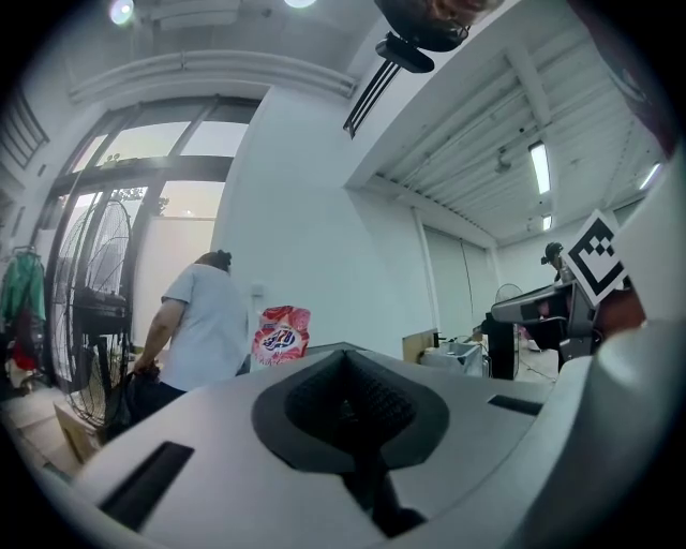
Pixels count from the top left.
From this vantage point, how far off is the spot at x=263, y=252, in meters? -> about 1.317 meters
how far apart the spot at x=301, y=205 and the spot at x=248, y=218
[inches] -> about 21.8 inches
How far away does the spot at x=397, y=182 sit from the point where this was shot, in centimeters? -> about 227.9 centimeters
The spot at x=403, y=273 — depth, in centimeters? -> about 202.6 centimeters
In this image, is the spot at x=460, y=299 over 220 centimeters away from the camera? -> yes
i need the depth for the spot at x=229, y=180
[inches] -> about 50.6 inches
